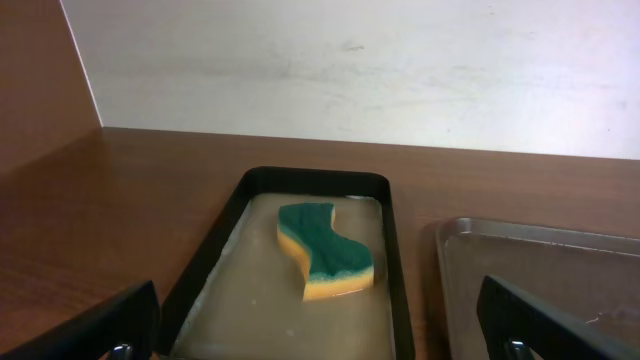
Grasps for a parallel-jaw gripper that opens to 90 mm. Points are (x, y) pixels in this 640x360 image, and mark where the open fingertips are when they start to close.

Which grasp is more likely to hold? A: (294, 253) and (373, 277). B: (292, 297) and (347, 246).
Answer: B

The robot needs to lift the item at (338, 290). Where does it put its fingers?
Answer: [[275, 246], [339, 219]]

